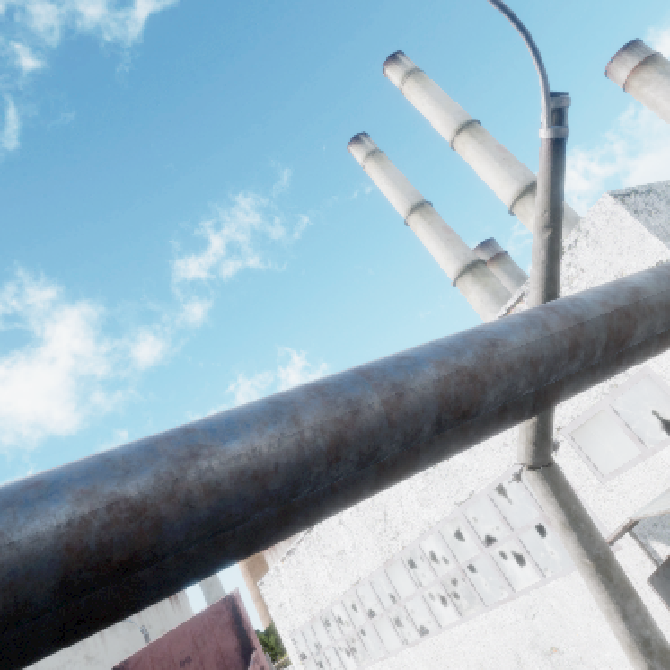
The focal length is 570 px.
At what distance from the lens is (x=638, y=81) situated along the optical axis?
71940 millimetres

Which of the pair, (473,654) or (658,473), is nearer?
(658,473)

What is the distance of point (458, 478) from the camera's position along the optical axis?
16427 millimetres

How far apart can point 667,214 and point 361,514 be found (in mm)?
13845

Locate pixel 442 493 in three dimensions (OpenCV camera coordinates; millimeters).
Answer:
(2975, 4411, 17113)

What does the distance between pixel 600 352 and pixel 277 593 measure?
27283 millimetres

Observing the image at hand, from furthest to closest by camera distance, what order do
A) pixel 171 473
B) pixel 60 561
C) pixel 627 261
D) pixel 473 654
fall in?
pixel 473 654, pixel 627 261, pixel 171 473, pixel 60 561

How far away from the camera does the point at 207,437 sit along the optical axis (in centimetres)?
287

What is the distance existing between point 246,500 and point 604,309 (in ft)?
10.9

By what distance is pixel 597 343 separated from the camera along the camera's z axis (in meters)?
4.60

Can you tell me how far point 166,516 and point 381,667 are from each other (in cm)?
2265

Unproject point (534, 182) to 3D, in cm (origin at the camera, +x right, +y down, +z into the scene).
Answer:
(1159, -911, 3418)

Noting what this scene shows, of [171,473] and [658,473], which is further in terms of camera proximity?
[658,473]

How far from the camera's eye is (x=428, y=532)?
18.1 meters

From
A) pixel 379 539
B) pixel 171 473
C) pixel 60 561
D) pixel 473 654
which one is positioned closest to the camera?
pixel 60 561

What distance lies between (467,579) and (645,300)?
1413 centimetres

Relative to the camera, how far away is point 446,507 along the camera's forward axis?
56.2 ft

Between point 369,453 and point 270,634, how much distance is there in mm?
67733

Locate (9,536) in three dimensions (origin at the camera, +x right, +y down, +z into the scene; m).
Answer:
(-1.32, 0.80, 2.29)

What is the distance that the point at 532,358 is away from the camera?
13.6ft

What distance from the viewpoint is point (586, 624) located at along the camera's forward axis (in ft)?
46.8

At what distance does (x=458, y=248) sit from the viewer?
4007cm

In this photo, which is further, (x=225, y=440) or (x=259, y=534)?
(x=259, y=534)
